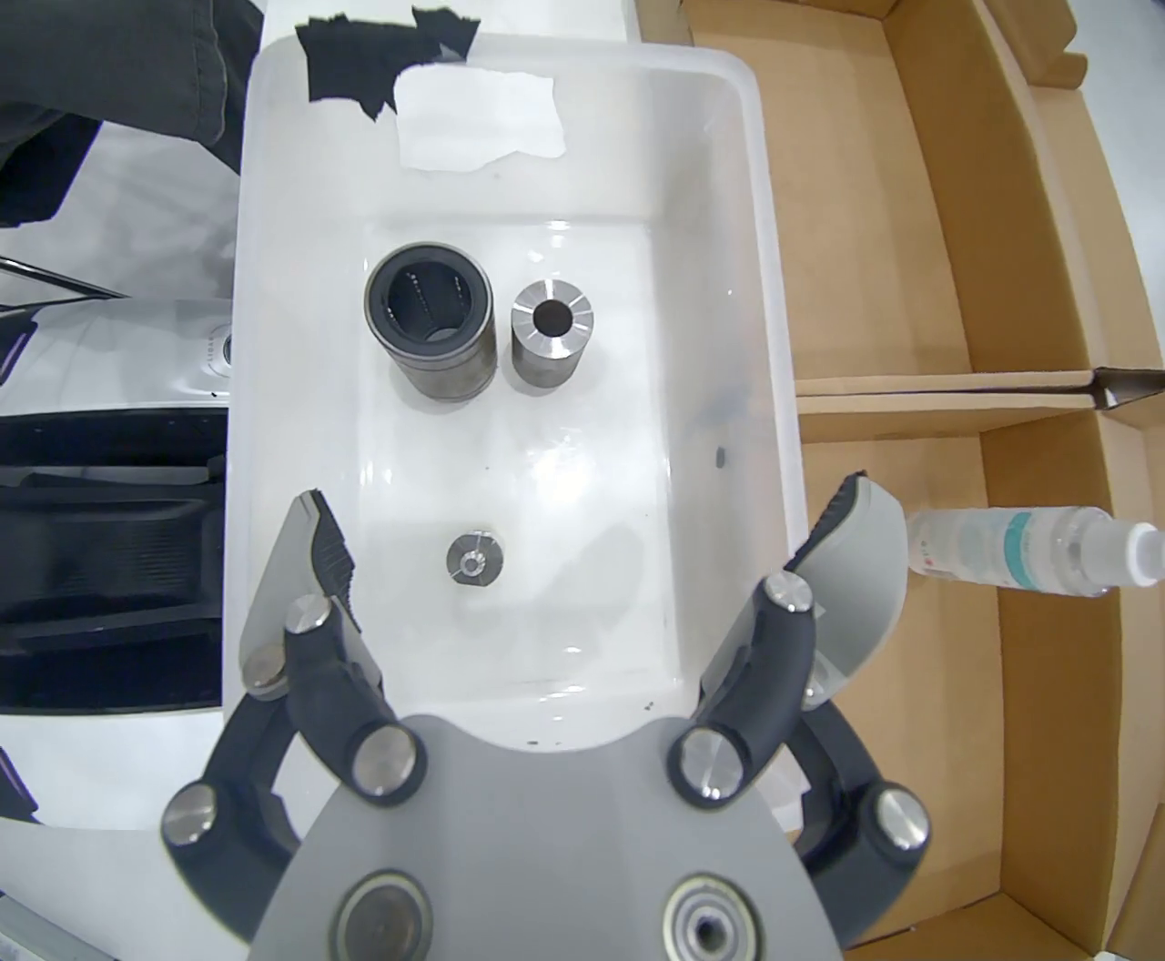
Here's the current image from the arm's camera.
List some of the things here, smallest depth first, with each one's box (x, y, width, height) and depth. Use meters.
- black tape piece: [296, 7, 184, 113]; 0.158 m
- white tape piece: [395, 64, 171, 108]; 0.185 m
- small metal cylinder: [512, 279, 81, 109]; 0.205 m
- small metal cylinder: [365, 244, 132, 157]; 0.212 m
- white plastic bin: [224, 36, 582, 714]; 0.239 m

